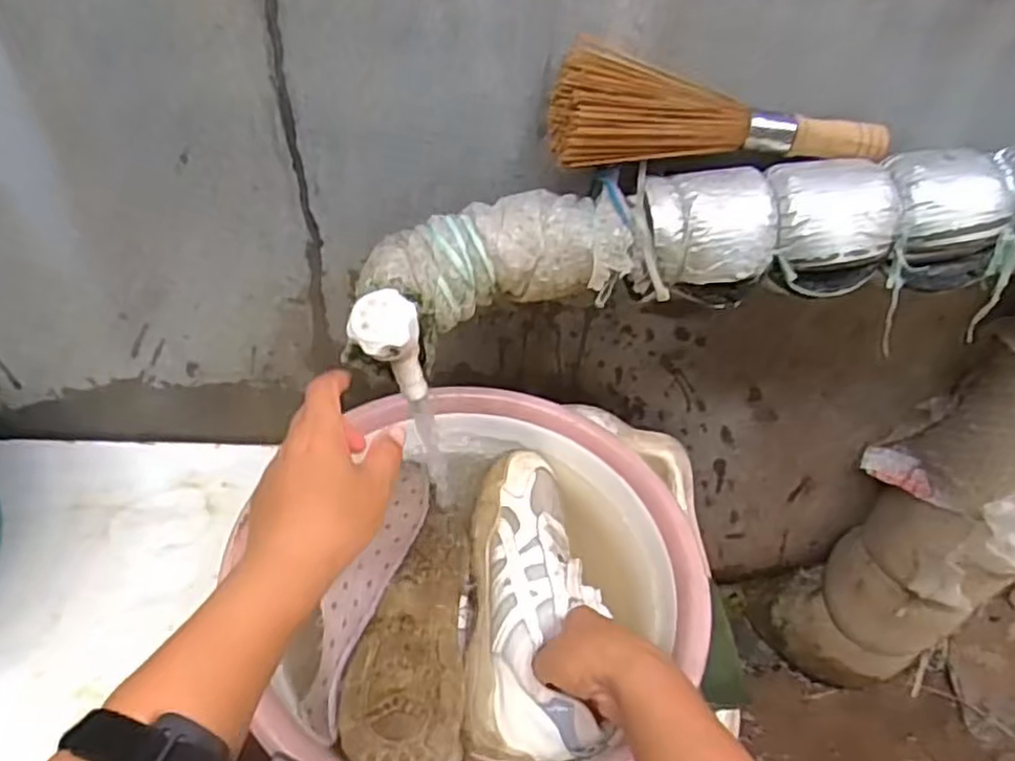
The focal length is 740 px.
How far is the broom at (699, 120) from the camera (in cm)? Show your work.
Opposite edges: (546, 131), (889, 131)
Real span: about 24.2 cm
Apparent span = 889 - 546 = 343 px
Depth = focal length * real span / apparent span = 740 * 24.2 / 343 = 52.2 cm
